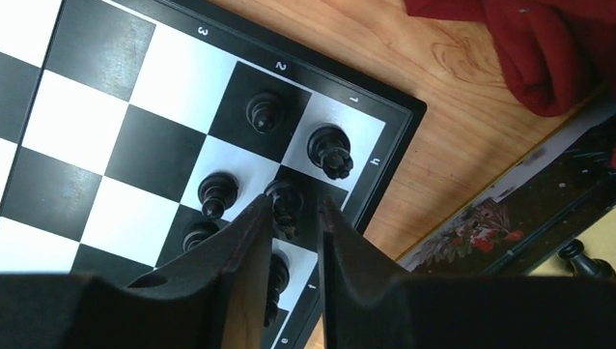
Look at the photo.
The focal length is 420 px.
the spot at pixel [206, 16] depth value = 15.0 cm
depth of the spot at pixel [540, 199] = 17.2 cm
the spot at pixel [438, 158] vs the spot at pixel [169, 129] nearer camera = the spot at pixel [169, 129]
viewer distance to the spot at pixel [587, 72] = 15.2 cm
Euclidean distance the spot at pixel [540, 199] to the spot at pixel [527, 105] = 4.0 cm
